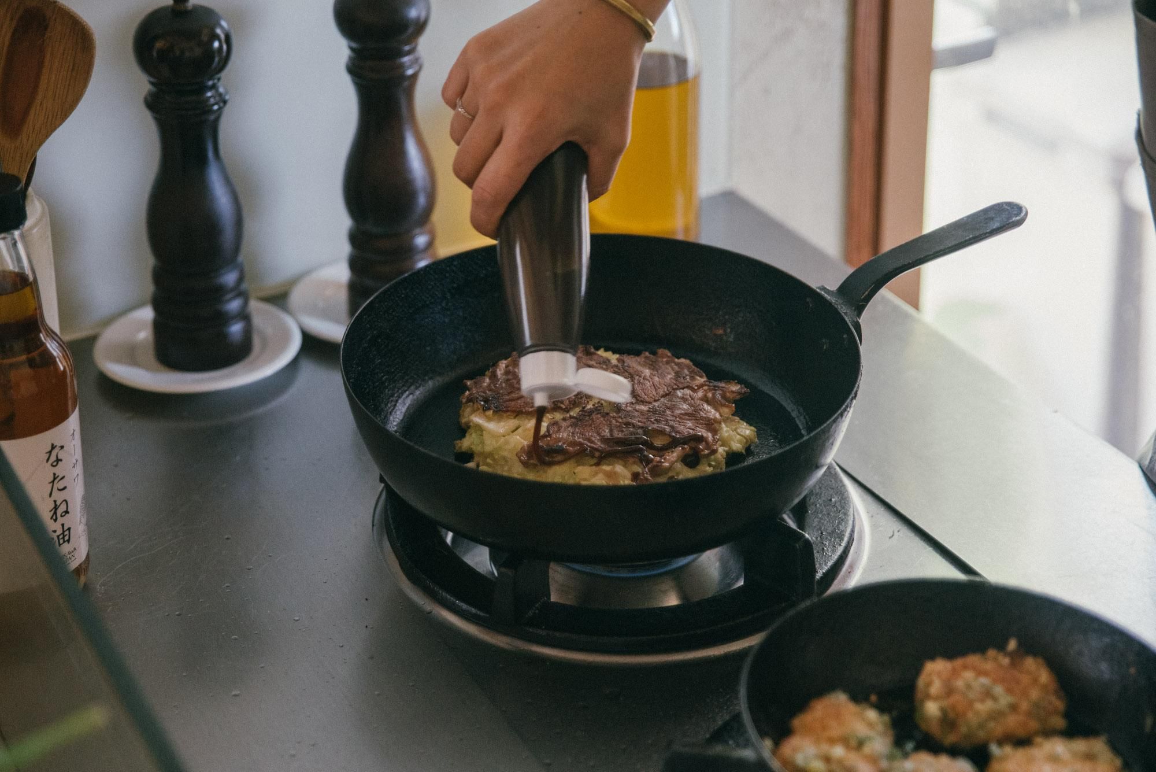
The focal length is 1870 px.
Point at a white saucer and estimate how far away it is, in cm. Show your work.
Pixel: (155, 377)
Edge pixels: (95, 358), (298, 347)
Size in pixels = √((298 - 95)² + (358 - 347)²) = 203 px
Real size ≈ 13.0 cm
Depth = focal length · real size / size in pixels = 1870 · 13.0 / 203 = 119.8 cm
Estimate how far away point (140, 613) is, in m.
0.95
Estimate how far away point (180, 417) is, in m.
1.14
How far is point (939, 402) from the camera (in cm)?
113.4
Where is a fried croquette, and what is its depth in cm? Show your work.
Pixel: (988, 698)
Edge pixels: (915, 701), (1062, 696)
Size in pixels = √((1062 - 915)² + (701 - 696)²) = 147 px
Real size ≈ 6.1 cm
Depth = focal length · real size / size in pixels = 1870 · 6.1 / 147 = 77.6 cm
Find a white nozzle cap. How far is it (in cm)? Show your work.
Pixel: (566, 379)
Edge pixels: (520, 370), (629, 388)
Size in pixels = √((629 - 520)² + (388 - 370)²) = 110 px
Real size ≈ 5.1 cm
Depth = focal length · real size / size in pixels = 1870 · 5.1 / 110 = 86.7 cm
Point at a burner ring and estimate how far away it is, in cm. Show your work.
Pixel: (623, 622)
Edge pixels: (408, 594), (859, 570)
Size in pixels = √((859 - 408)² + (594 - 570)²) = 452 px
Real size ≈ 22.4 cm
Depth = focal length · real size / size in pixels = 1870 · 22.4 / 452 = 92.7 cm
